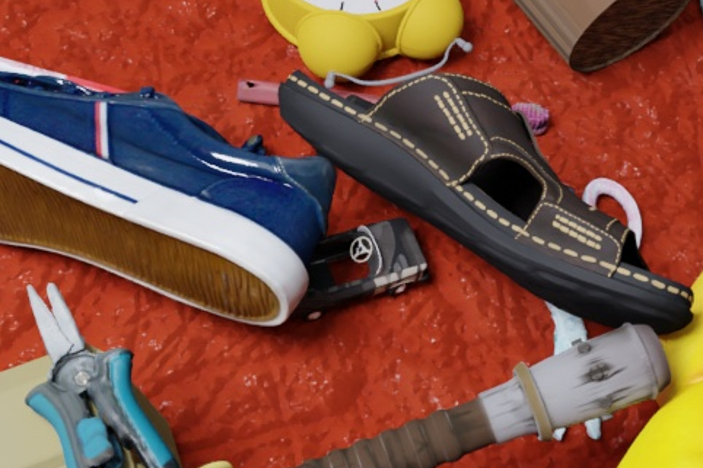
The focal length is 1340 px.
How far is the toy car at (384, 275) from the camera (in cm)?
74.9
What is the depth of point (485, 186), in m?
0.67
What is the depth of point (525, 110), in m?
0.81
